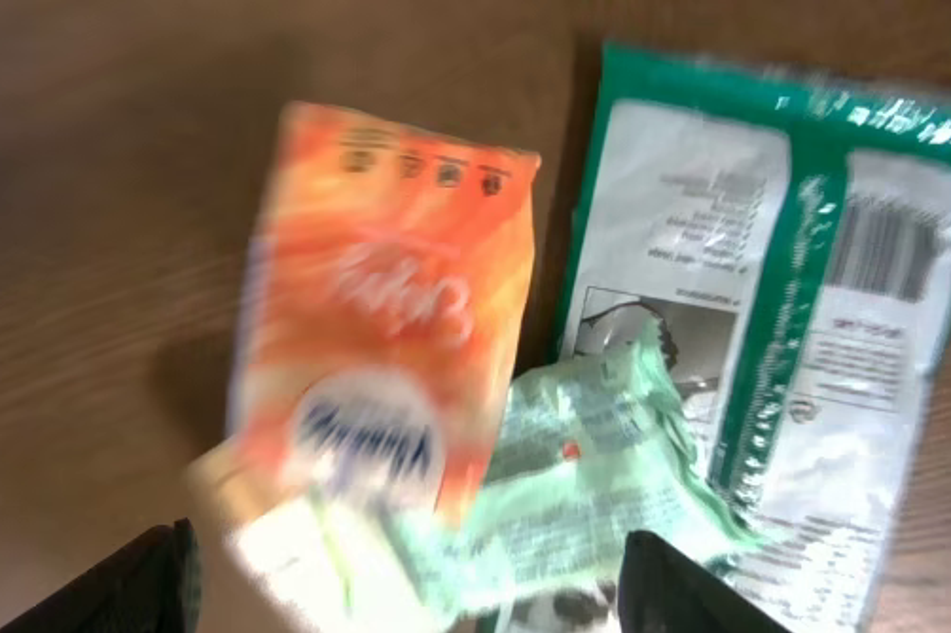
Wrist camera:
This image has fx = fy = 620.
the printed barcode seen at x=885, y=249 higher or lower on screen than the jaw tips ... higher
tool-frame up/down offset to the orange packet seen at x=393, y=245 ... up by 4 cm
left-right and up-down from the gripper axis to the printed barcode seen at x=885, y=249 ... right by 16 cm / up by 1 cm
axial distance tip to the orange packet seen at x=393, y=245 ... 4 cm
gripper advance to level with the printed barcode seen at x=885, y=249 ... 13 cm
